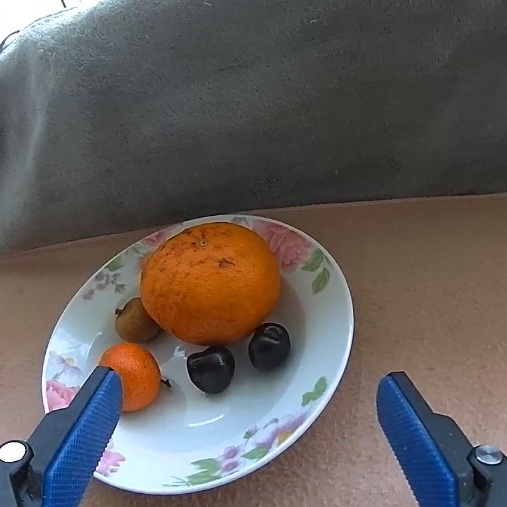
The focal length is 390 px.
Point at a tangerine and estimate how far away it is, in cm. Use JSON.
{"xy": [211, 282], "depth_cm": 18.0}
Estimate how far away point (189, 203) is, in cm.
26.6
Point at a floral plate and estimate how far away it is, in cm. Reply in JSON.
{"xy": [193, 440], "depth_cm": 17.4}
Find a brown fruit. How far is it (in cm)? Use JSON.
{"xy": [134, 324], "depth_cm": 21.9}
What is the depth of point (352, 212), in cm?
25.1
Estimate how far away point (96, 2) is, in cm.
18.2
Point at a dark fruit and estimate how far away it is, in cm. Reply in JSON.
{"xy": [211, 367], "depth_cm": 18.7}
